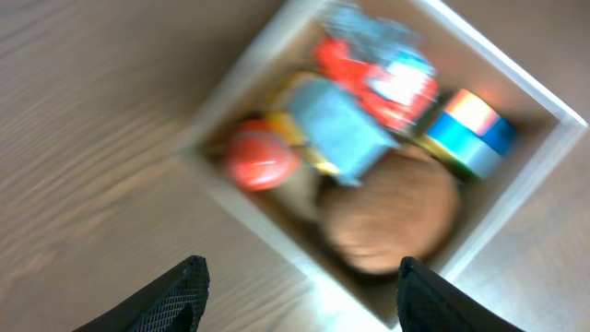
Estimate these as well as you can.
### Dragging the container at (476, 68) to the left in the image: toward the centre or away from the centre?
Toward the centre.

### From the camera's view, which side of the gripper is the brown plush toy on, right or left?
Right.

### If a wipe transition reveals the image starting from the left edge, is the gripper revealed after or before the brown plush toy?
Before.

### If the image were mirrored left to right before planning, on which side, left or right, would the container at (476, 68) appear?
Left.

